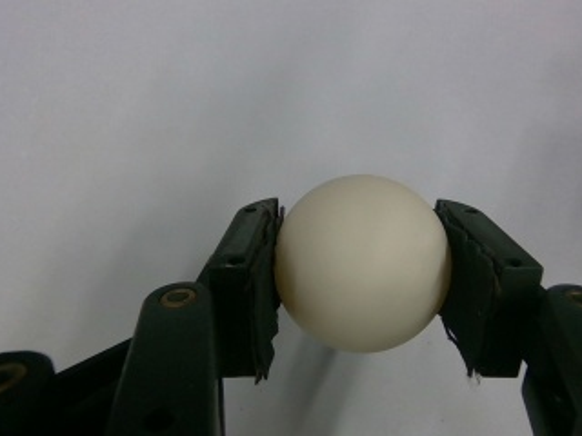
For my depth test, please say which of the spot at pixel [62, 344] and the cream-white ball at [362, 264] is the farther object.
spot at pixel [62, 344]
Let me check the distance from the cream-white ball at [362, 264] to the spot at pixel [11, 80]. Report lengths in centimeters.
18.2
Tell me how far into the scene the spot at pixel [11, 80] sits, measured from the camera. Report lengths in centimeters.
17.5
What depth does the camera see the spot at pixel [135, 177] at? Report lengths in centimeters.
16.2
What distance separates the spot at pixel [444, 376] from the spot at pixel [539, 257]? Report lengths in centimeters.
6.1
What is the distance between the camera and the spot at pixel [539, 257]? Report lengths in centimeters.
14.9
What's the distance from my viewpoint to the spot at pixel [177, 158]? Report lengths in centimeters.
16.4
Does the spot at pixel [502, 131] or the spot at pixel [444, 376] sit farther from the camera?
spot at pixel [502, 131]
